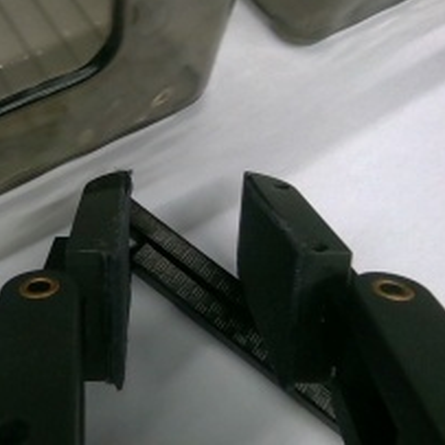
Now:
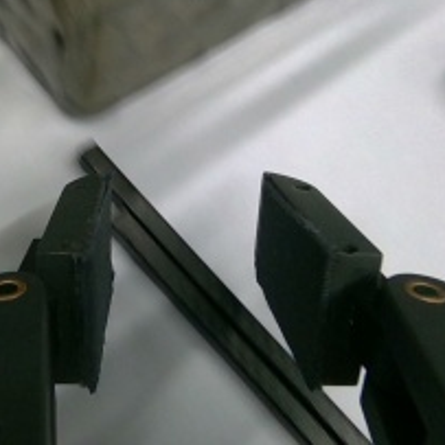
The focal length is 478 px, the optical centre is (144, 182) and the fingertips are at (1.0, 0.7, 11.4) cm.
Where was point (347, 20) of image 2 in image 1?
out of view
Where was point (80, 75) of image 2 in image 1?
out of view
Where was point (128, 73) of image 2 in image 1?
[352, 1]
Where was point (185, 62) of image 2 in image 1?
[392, 5]
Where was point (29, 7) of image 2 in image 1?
out of view
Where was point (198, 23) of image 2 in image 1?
out of view
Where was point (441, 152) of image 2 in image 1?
out of view
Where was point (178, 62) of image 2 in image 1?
[388, 3]
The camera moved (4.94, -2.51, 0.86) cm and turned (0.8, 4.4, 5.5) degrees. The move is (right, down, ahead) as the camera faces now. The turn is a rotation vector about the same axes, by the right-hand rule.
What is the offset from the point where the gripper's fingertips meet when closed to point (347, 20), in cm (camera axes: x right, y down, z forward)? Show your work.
In image 1: out of view, so can't triangulate
Depth by eye ≈ 17.3 cm
Right of the camera = (x - centre x) · depth / focal length = (347 - 144) · 17.3 / 478 = 7.3 cm
Down from the camera = (y - centre y) · depth / focal length = (20 - 182) · 17.3 / 478 = -5.9 cm
Offset = (right, down, depth) - fingertips = (7.3, -5.9, 17.3) - (1.0, 0.7, 11.4) = (6.3, -6.6, 5.9) cm
If I closed now, would that point be between the fingertips? no
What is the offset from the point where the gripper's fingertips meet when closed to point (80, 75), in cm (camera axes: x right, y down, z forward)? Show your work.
In image 1: out of view, so can't triangulate
Depth by eye ≈ 12.5 cm
Right of the camera = (x - centre x) · depth / focal length = (80 - 144) · 12.5 / 478 = -1.7 cm
Down from the camera = (y - centre y) · depth / focal length = (75 - 182) · 12.5 / 478 = -2.8 cm
Offset = (right, down, depth) - fingertips = (-1.7, -2.8, 12.5) - (1.0, 0.7, 11.4) = (-2.7, -3.5, 1.1) cm
If I closed now, would that point be between the fingertips? no
